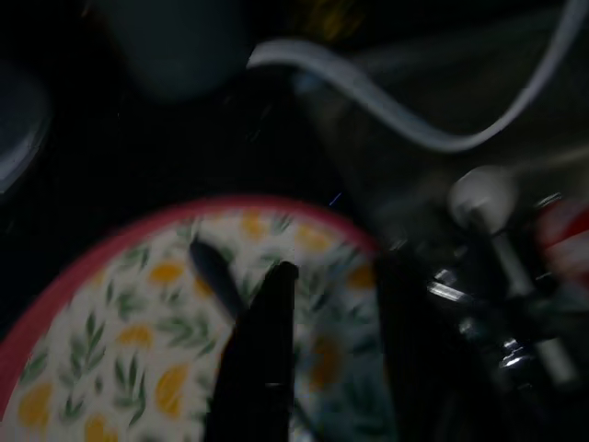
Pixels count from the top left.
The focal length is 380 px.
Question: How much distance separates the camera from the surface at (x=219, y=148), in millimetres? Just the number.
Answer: 277

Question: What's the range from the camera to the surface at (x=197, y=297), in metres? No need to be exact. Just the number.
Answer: 0.20

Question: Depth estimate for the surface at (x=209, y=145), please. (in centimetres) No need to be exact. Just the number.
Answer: 28

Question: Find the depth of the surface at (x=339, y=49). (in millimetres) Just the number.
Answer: 349

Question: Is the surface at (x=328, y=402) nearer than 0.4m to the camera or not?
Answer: yes

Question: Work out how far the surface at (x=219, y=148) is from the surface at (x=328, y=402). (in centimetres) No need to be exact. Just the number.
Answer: 19

